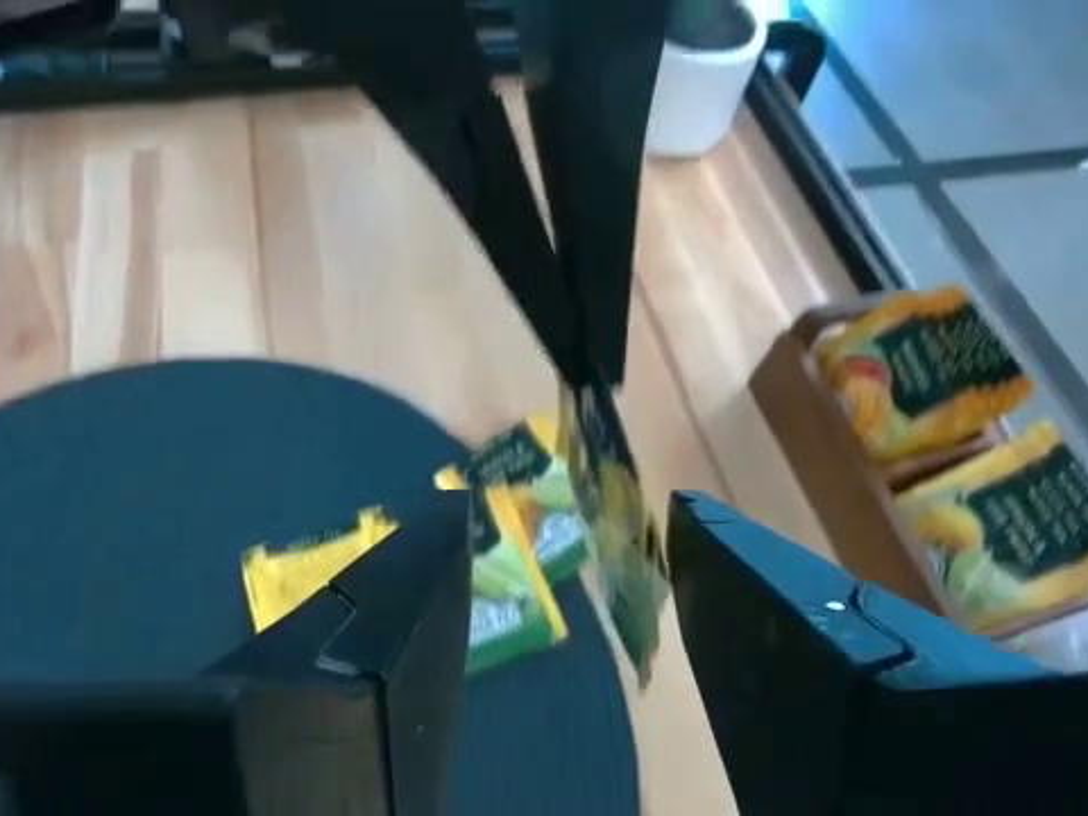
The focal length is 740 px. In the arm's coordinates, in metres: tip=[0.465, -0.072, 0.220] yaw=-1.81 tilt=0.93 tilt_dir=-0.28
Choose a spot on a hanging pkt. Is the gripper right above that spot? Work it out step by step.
Hanging pkt: at (613, 529)
Where the gripper would land: (510, 751)
Offset right in the picture ~ 0.008 m
Offset up in the picture ~ 0.007 m
Picture right, in the arm's axes = (cos(yaw), sin(yaw)) = (cos(-1.81), sin(-1.81)) = (-0.237, -0.972)
Picture up, in the arm's axes = (-sin(yaw), cos(yaw)) = (0.972, -0.237)
Move = offset right * picture right + offset up * picture up = 0.008 * (-0.237, -0.972) + 0.007 * (0.972, -0.237) = (0.005, -0.009) m
Goal = tip + move = (0.465, -0.072) + (0.005, -0.009) = (0.470, -0.081) m
Distance to move = sqrt(0.005**2 + (-0.009)**2) = 0.010 m
Lined up (within 0.02 m)? 0.010 < 0.02, so yes
